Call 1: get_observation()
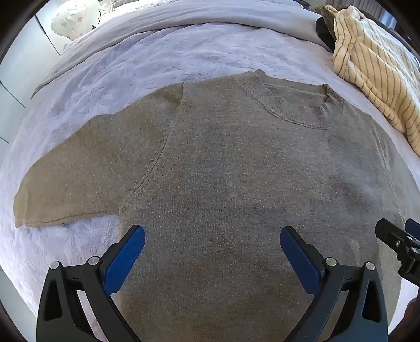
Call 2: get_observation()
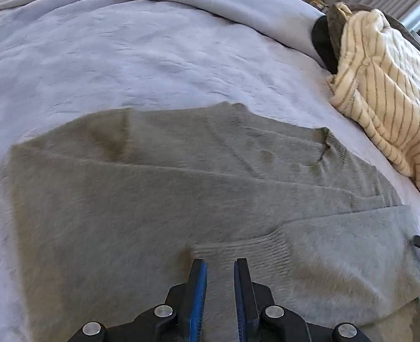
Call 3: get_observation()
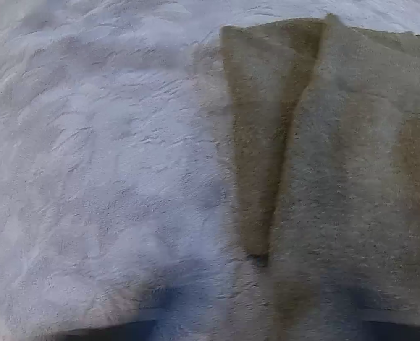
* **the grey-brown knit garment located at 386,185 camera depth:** 13.0 centimeters
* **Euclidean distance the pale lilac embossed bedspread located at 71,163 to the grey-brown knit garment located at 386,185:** 20.2 centimeters
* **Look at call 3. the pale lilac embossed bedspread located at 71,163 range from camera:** 15.8 centimeters
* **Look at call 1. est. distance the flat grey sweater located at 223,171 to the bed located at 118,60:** 34.9 centimeters
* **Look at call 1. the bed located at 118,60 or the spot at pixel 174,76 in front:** the spot at pixel 174,76
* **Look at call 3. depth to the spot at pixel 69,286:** 12.6 centimeters
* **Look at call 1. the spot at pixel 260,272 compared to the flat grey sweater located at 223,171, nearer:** the spot at pixel 260,272
